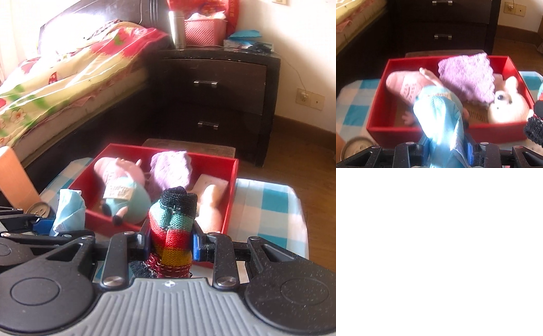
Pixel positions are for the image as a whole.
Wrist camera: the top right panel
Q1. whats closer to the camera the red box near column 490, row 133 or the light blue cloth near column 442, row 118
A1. the light blue cloth

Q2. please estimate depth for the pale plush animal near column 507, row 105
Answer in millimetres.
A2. about 248 millimetres

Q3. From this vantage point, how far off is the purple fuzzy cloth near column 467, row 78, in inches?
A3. about 11.7 inches

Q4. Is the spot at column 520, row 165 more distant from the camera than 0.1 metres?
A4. no

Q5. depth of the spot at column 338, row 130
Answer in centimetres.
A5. about 27.7 centimetres

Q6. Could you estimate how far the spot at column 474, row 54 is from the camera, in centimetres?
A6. about 50.1 centimetres

